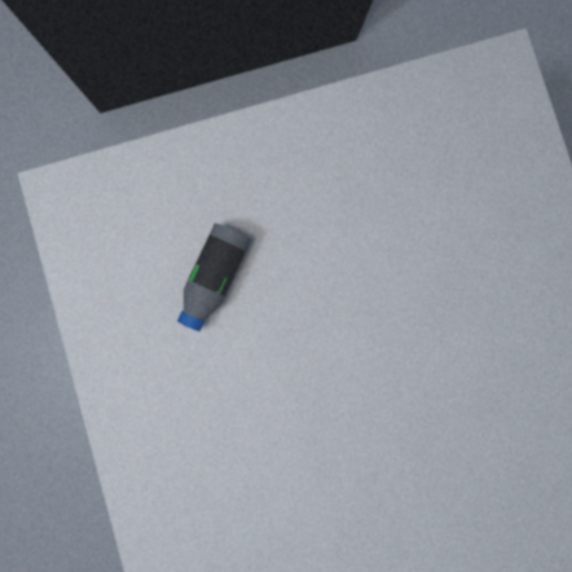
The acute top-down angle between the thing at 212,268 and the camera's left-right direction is 65 degrees.
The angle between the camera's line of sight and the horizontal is 86 degrees.
